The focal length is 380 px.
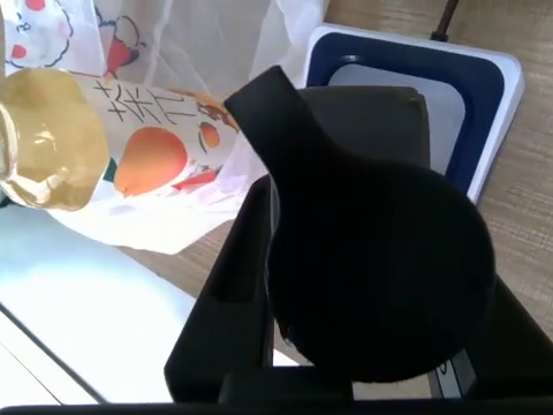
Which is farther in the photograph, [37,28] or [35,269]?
[35,269]

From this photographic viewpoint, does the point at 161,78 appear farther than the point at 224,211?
Yes

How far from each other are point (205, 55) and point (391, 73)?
169 mm

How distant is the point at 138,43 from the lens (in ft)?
1.001

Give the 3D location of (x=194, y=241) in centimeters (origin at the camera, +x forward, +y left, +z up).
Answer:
(31.8, 6.7, -2.8)

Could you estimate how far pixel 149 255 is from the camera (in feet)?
1.153

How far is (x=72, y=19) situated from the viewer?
0.275 m

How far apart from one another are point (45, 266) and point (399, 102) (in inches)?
83.75

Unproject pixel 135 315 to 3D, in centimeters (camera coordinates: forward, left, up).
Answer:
(156.4, 56.6, -43.6)

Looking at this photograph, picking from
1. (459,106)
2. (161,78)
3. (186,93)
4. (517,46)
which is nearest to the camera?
(459,106)

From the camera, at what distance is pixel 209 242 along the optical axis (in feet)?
1.018

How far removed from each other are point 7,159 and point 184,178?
3.39 inches

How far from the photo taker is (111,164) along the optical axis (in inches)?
7.31

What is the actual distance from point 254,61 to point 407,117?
19.3 cm

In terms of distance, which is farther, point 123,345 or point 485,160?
point 123,345

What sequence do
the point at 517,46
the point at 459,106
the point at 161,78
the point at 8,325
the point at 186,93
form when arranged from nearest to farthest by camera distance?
the point at 459,106
the point at 517,46
the point at 186,93
the point at 161,78
the point at 8,325

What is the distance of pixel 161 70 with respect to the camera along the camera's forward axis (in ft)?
1.009

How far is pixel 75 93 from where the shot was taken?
7.10 inches

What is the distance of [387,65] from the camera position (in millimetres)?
158

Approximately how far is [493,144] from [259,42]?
171 millimetres

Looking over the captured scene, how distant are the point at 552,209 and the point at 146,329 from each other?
5.190 feet

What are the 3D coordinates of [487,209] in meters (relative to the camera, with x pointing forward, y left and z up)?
(0.199, -0.117, -0.001)

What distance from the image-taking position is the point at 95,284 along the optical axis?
1680 mm
